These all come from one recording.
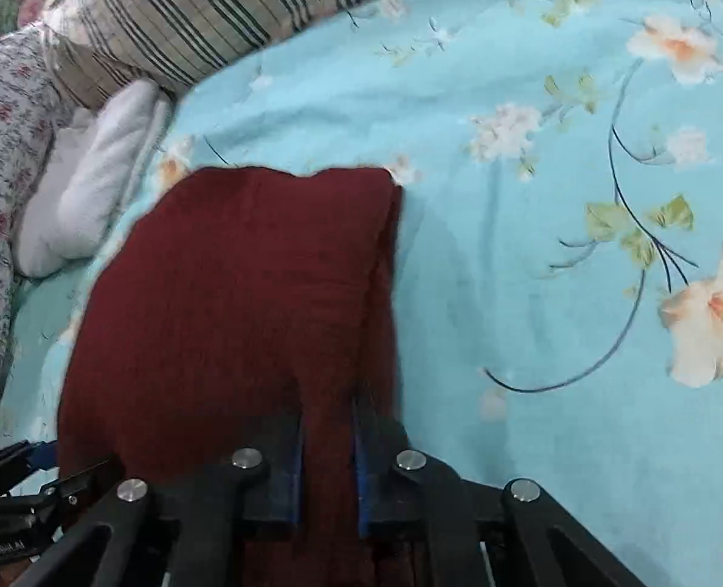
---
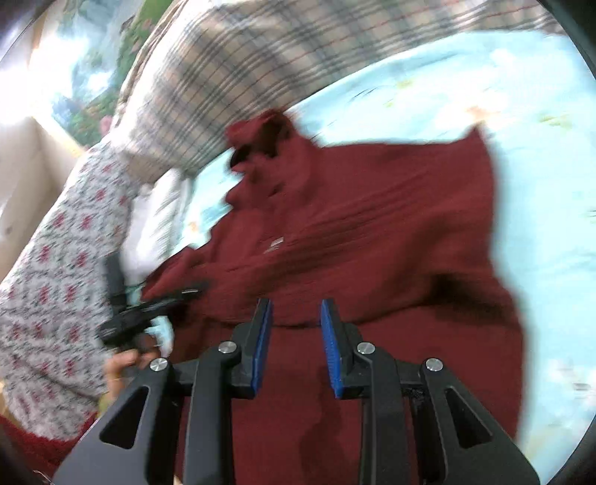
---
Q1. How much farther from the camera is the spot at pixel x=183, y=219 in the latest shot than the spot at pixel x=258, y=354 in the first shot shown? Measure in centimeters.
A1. 45.9 cm

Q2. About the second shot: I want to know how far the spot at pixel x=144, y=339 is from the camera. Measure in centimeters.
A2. 20.6 cm

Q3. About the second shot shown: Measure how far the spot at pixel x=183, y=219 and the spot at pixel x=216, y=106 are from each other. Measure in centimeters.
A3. 32.5 cm

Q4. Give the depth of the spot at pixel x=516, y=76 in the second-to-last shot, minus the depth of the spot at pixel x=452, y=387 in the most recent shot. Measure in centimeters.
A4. 19.8 cm

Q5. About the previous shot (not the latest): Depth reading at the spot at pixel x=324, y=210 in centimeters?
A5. 18.1 cm

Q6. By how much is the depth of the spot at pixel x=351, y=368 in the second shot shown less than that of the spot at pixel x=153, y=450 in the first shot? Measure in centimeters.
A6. 5.9 cm

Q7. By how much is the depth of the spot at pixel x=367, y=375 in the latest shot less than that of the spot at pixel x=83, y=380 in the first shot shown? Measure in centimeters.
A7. 9.2 cm

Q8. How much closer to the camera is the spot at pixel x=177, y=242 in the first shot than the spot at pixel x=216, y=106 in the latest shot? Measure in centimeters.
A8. 22.9 cm

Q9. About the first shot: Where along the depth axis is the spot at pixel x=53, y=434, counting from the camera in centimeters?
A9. 26.2 cm

